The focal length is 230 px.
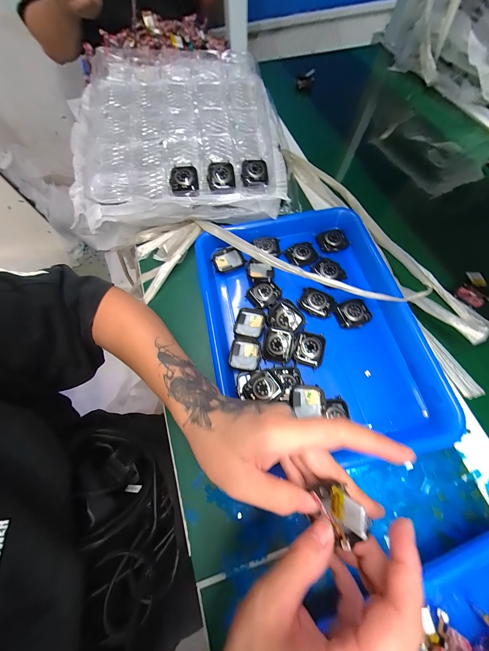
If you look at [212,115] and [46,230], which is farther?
[46,230]

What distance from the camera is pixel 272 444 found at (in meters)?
0.153

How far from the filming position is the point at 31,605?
0.182 m

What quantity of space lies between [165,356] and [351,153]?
982 millimetres

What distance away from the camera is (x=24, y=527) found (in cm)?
19.5

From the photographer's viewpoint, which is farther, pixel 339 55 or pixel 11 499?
pixel 339 55

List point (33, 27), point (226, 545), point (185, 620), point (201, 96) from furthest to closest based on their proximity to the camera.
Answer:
point (33, 27), point (201, 96), point (185, 620), point (226, 545)

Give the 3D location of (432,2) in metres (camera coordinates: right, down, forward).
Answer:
(0.375, -0.646, 0.458)

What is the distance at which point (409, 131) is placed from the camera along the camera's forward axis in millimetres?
589

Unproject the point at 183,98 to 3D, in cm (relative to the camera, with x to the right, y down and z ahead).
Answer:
(-10.0, -37.3, 37.6)

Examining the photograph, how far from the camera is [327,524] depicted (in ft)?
0.532

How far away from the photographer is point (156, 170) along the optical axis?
0.327m

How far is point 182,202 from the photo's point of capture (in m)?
0.314

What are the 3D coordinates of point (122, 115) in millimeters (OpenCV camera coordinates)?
(-195, -335, 365)

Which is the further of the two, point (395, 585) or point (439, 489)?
point (439, 489)

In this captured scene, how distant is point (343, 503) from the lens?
145 mm

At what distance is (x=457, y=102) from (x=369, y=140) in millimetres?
289

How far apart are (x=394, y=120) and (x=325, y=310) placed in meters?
0.679

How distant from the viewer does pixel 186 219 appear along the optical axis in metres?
0.351

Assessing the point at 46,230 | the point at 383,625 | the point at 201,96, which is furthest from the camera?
the point at 46,230

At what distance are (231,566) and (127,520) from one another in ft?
0.493

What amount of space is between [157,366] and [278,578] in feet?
0.582

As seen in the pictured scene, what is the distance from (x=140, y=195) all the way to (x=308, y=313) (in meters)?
0.283
